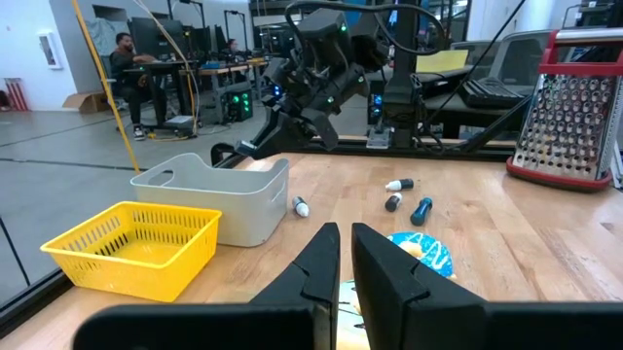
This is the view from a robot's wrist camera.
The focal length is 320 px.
For the point at 230,242 versus the point at 23,146, closer to the camera is the point at 230,242.
From where the picture was taken, the point at 233,54 is about 4.23 m away.
In camera coordinates, the point at 80,160 has a depth of 3.27 m.
The point at 80,160 and the point at 572,163 sit about 3.98 m from each other.
The segment joining the point at 230,242 and the point at 23,146 has a length of 4.92 m.
The real-world distance between the point at 181,127 and the point at 233,54 is approximately 1.22 m.
